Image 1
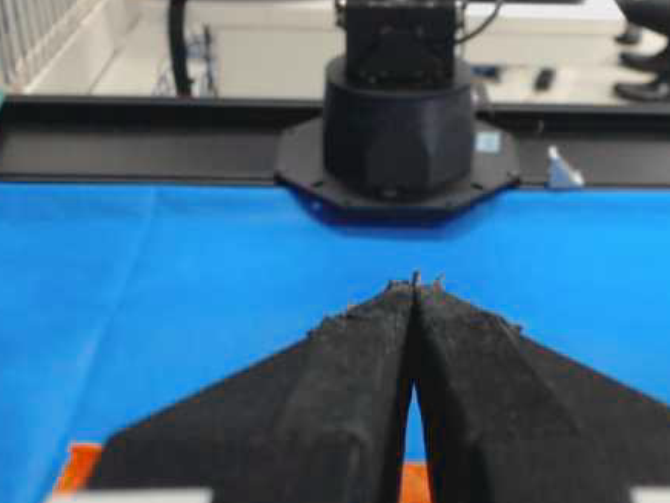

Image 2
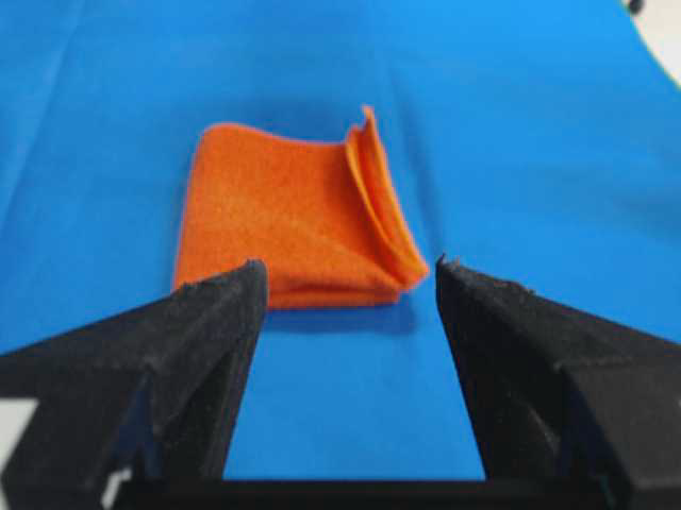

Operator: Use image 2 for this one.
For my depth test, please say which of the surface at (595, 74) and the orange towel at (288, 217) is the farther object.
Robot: surface at (595, 74)
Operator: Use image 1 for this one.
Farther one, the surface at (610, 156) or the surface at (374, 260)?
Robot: surface at (610, 156)
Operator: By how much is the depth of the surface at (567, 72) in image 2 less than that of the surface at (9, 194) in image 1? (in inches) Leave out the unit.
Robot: 9.1
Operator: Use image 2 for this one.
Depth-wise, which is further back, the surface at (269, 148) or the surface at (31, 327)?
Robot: surface at (269, 148)
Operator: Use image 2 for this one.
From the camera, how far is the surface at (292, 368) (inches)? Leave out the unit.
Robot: 15.0
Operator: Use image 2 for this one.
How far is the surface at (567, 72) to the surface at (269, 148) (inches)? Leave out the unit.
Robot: 11.0
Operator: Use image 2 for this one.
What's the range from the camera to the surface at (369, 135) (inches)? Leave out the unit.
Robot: 17.7
